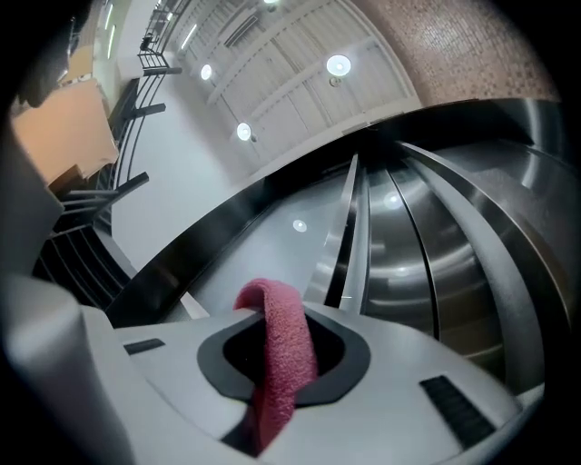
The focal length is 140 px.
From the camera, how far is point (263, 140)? ~3.863 m.
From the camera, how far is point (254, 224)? ~0.857 m.
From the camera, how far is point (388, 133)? ~0.605 m.
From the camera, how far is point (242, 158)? ~4.692 m.
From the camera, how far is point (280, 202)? ~1.017 m.
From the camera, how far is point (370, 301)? ~0.162 m.
